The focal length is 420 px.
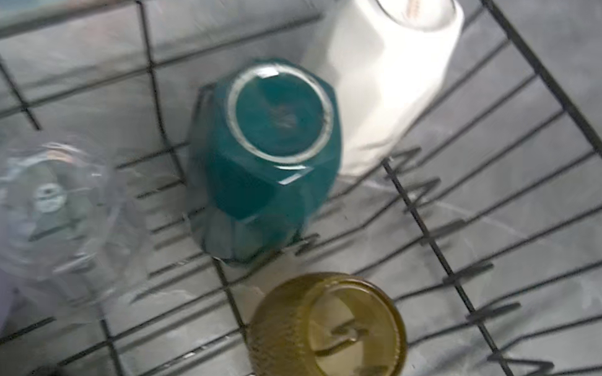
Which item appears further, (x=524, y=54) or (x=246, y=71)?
(x=524, y=54)

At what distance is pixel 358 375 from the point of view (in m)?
0.190

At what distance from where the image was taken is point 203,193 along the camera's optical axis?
20.5 centimetres

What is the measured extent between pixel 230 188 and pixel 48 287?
3.73 inches

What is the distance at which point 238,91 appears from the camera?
181 millimetres

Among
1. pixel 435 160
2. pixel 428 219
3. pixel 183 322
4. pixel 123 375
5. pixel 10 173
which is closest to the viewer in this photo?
pixel 10 173

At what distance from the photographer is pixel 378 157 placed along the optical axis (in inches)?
11.72

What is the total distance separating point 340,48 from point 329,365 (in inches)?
6.00

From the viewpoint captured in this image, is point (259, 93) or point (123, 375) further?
point (123, 375)

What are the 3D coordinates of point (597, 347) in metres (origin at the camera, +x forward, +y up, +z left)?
(0.348, -0.108, -0.208)

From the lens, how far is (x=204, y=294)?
0.916ft

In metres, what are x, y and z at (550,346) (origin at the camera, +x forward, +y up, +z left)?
(0.338, -0.106, -0.174)

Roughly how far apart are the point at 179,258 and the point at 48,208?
0.409 ft

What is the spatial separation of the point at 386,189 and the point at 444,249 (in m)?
0.060

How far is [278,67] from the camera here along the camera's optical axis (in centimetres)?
19.0

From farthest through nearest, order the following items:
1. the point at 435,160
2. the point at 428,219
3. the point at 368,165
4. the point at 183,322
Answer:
the point at 435,160 > the point at 428,219 > the point at 368,165 > the point at 183,322

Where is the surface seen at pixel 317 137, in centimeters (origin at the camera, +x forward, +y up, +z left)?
(18.3, 2.0, -0.5)

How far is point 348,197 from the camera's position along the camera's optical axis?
33.7 centimetres

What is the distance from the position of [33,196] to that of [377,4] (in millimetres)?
189

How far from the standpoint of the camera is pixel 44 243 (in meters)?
0.164

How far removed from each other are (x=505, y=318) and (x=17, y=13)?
18.03 inches

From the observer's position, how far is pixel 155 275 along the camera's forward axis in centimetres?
27.4

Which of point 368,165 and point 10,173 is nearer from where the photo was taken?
point 10,173
